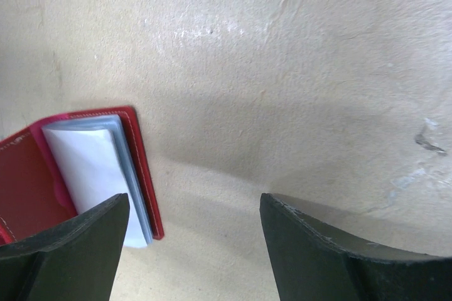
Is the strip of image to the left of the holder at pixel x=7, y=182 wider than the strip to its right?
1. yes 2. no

2.

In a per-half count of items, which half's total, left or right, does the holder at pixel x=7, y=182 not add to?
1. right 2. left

1.

